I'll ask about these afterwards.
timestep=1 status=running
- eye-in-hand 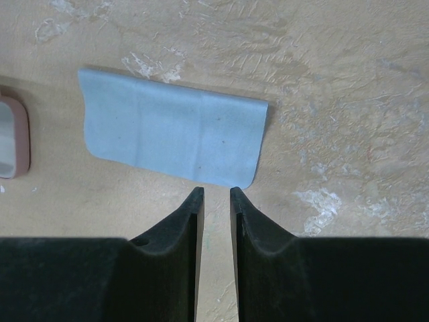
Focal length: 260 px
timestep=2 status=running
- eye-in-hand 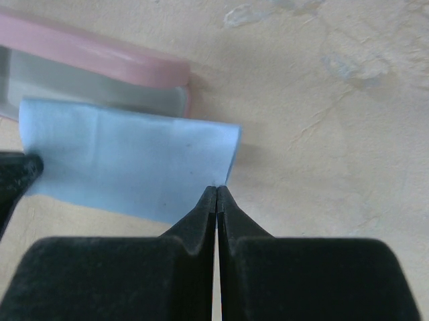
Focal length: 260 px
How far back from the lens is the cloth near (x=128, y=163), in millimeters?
163 millimeters
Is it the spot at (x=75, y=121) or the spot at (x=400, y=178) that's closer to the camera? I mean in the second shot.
the spot at (x=75, y=121)
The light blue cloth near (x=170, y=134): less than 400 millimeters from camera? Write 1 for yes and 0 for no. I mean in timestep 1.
1
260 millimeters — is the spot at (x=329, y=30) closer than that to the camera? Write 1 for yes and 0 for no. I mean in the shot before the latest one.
1
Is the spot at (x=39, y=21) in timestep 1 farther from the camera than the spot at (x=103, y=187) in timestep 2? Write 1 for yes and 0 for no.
1
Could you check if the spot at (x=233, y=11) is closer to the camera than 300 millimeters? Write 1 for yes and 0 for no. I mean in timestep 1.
1
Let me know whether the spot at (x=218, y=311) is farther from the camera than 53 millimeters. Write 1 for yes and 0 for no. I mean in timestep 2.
1
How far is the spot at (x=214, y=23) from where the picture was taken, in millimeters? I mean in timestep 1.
169 millimeters
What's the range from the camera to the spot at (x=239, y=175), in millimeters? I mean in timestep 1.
189 millimeters
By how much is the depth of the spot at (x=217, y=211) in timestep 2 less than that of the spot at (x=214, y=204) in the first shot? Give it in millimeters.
94 millimeters
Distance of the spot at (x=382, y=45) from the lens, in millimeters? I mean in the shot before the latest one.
152 millimeters
